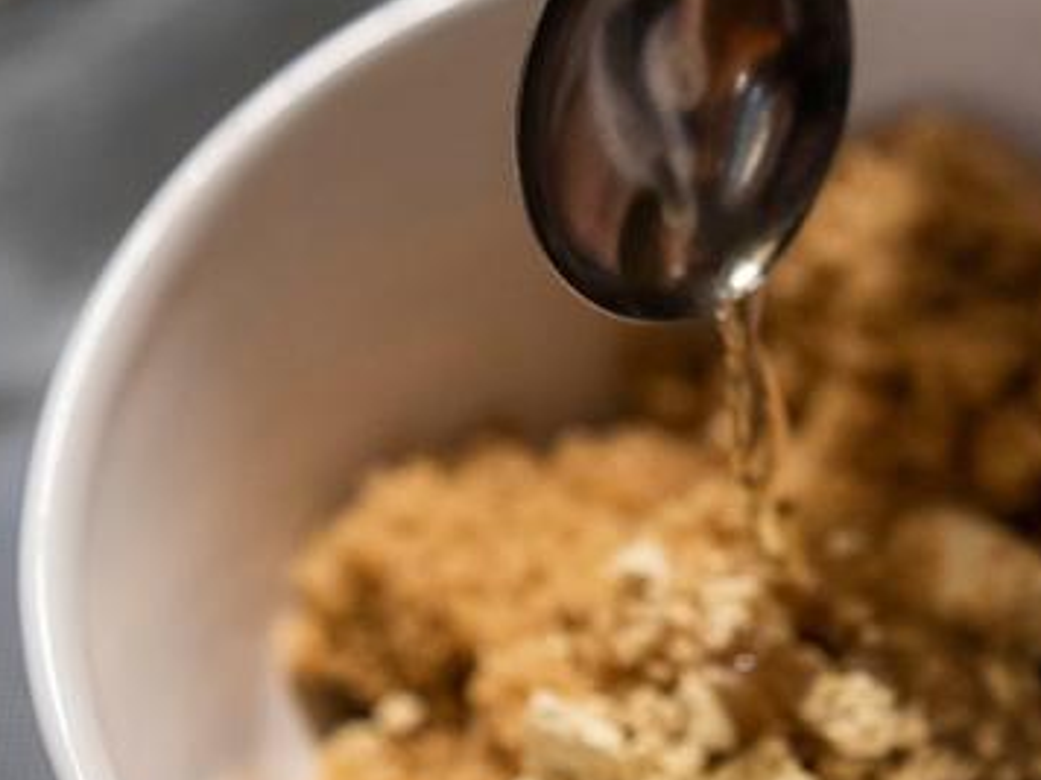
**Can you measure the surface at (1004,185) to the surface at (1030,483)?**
0.033 meters

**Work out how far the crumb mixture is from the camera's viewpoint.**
0.324 meters

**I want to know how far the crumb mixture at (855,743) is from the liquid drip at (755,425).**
0.034 meters

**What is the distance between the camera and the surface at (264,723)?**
0.346 meters

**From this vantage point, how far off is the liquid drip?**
0.340 meters

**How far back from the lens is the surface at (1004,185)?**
0.366 meters

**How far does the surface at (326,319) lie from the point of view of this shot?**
0.355 meters

